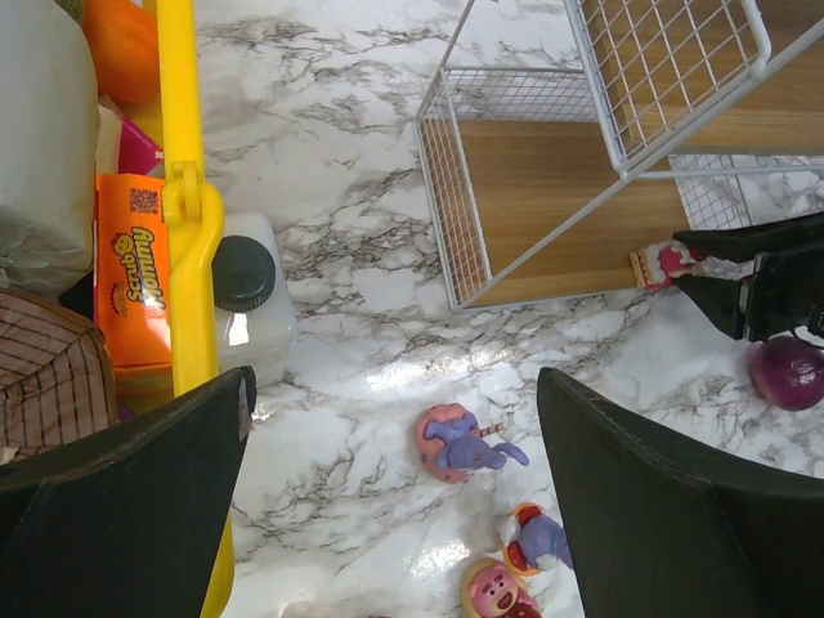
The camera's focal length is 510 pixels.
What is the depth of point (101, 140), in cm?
29.5
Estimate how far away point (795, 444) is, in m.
0.536
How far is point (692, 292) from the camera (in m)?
0.471
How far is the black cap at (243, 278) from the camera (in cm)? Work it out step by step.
Real size ≈ 3.6 cm
Opposite edges: (243, 237), (243, 312)
Apparent size = 312 − 237 = 75 px
Depth = focal length × real size / apparent size = 510 × 3.6 / 75 = 24.5 cm
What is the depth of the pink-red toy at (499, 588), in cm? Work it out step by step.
Real size ≈ 5.0 cm
Opposite edges: (461, 588), (525, 588)
Apparent size = 525 − 461 = 64 px
Depth = focal length × real size / apparent size = 510 × 5.0 / 64 = 39.8 cm
